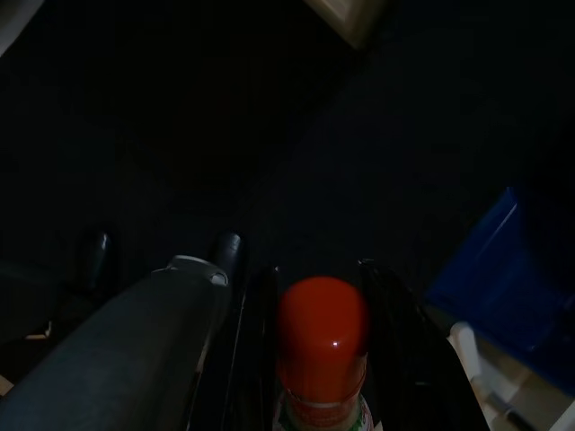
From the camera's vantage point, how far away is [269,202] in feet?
2.143

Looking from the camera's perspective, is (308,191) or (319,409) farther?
(308,191)

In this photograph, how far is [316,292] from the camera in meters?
0.089

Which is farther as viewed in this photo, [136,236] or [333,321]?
[136,236]

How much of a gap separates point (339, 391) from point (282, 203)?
569 millimetres

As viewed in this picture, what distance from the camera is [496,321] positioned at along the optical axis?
585 mm

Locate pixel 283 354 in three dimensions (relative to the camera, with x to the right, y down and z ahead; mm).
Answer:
(-1, 34, 85)

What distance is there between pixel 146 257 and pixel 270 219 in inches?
9.16

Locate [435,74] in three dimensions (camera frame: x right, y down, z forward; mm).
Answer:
(257, -237, 630)

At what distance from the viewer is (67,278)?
64.3cm

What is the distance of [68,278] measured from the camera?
642 millimetres

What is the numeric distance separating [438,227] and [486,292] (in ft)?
0.425

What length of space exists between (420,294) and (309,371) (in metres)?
0.603

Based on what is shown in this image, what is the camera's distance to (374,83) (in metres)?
0.633

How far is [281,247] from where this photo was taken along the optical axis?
0.648m

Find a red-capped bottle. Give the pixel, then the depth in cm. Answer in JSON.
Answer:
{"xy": [322, 328], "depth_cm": 8.0}

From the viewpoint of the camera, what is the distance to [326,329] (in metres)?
0.080
